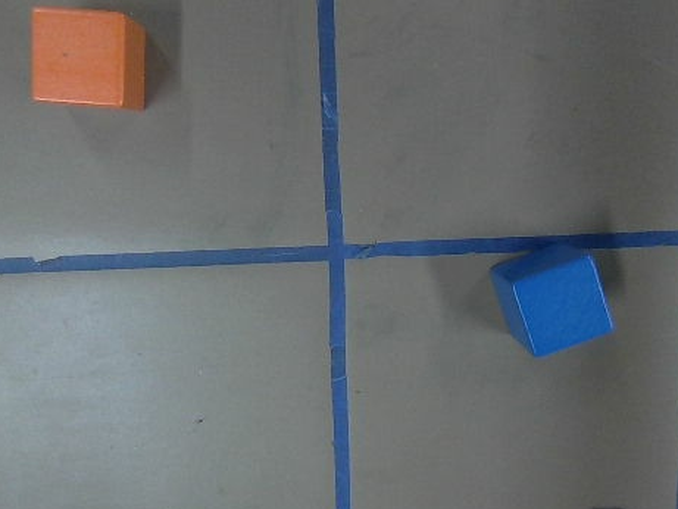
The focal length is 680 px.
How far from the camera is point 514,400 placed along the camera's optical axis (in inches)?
18.10

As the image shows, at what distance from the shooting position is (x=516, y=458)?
466 millimetres

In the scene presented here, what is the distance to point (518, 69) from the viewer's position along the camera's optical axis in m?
0.427

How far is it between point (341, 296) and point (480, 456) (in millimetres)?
148

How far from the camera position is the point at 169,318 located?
17.30 inches

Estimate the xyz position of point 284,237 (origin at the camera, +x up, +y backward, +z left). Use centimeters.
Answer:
(1.1, -43.5, 3.5)

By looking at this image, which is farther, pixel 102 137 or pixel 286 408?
pixel 286 408

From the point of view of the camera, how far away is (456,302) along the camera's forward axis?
447 mm

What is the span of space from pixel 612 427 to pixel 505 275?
0.146 m

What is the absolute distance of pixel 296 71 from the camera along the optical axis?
0.420 metres

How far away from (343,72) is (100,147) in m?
0.156

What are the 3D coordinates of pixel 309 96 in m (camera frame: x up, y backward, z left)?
(0.097, -0.423, 0.018)

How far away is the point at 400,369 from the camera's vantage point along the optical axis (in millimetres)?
453

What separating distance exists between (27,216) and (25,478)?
0.178 meters

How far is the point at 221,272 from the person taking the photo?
43.7 cm

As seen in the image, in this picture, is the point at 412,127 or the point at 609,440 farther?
the point at 609,440

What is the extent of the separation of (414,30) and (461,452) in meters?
0.277

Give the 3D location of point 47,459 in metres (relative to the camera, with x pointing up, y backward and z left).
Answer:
(-0.138, -0.449, 0.196)

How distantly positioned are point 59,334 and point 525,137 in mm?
323

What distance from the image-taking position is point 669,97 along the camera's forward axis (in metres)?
0.434
